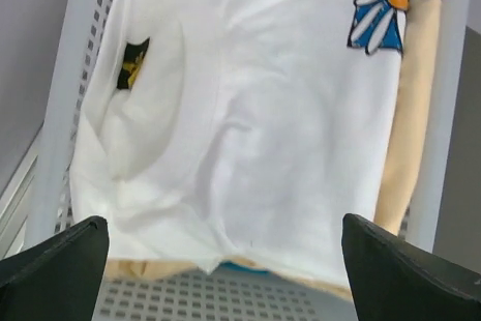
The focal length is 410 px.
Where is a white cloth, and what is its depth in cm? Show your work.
Pixel: (246, 138)
Edge pixels: (92, 79), (388, 134)
Span in the image = sqrt((388 - 92)^2 + (134 - 79)^2) = 301 px
Actual span: about 20.4 cm
Depth = focal length * actual span / span in the image = 410 * 20.4 / 301 = 27.8 cm
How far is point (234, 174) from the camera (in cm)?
28.2
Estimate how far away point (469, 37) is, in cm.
40.0
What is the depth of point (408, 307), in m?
0.095
